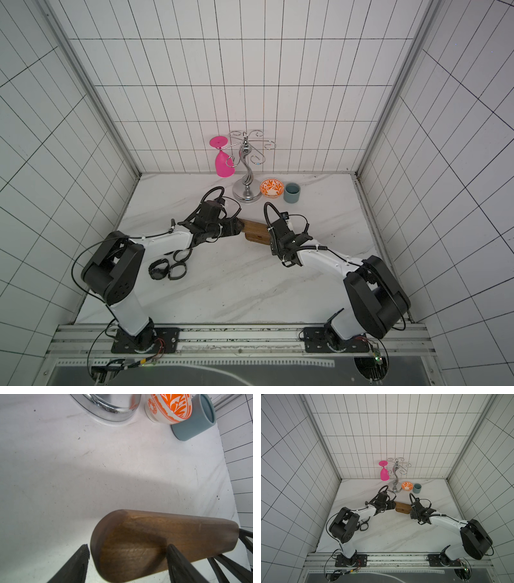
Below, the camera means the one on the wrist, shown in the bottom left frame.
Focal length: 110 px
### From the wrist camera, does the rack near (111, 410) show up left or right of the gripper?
left

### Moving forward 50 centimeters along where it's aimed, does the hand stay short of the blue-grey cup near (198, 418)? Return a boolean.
false

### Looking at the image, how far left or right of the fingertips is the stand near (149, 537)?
right by 1.8 centimeters

